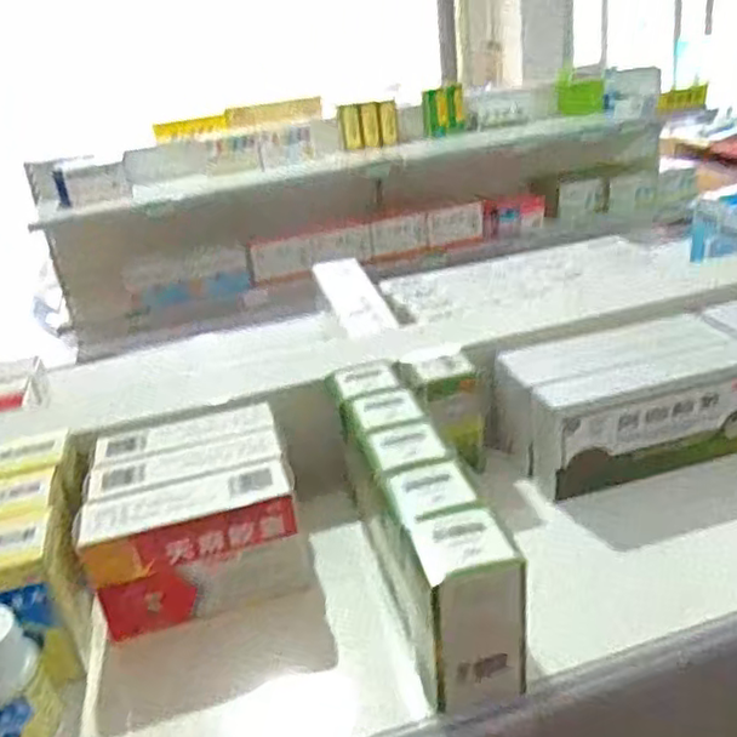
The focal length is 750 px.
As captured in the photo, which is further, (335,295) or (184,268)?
(184,268)

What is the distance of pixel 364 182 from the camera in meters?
2.013

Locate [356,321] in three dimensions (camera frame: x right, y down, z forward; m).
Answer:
(-0.010, -0.042, 0.679)

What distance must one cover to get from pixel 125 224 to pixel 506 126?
102.3cm

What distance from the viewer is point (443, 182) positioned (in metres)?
2.004

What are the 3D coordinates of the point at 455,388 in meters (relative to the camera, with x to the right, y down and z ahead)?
(0.064, 0.015, 0.557)

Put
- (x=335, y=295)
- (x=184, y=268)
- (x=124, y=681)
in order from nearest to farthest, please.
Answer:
(x=124, y=681)
(x=335, y=295)
(x=184, y=268)

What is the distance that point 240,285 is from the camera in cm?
178.3

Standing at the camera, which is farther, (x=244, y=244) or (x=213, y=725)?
(x=244, y=244)

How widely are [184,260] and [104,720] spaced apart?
1.349 m

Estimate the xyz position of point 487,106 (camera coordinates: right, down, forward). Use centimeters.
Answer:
(32.4, -71.1, 203.1)

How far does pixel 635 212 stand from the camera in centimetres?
202.6

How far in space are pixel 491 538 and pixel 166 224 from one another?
57.12 inches

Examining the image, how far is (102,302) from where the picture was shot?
1.701m

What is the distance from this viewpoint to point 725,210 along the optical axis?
81.8cm

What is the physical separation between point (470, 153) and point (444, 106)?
16.5cm

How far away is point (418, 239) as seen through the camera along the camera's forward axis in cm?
183.9

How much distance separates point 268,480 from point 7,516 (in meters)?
0.155

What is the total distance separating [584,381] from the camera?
54.8 centimetres

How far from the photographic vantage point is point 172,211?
1.669 metres

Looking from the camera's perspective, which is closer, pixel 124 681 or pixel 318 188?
pixel 124 681

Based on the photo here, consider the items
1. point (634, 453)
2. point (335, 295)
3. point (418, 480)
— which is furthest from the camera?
point (335, 295)

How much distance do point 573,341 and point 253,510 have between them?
31.3 centimetres
